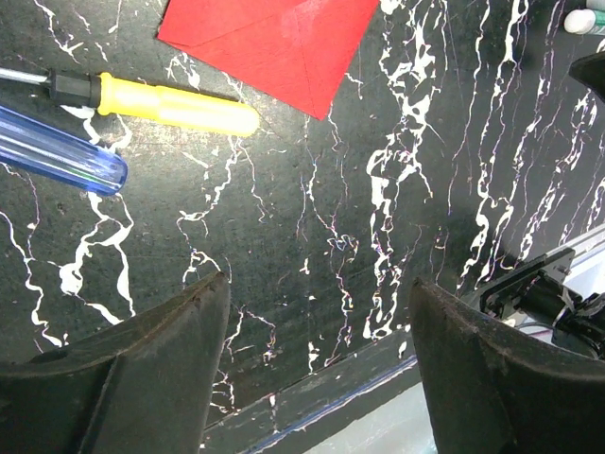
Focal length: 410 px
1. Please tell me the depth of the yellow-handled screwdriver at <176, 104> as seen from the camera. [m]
about 0.205 m
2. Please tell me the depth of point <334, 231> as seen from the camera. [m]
about 0.323 m
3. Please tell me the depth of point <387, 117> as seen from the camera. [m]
about 0.297 m
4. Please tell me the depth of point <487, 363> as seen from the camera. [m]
about 0.076 m
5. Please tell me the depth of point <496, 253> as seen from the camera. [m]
about 0.474 m
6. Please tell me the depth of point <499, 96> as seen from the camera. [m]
about 0.350 m
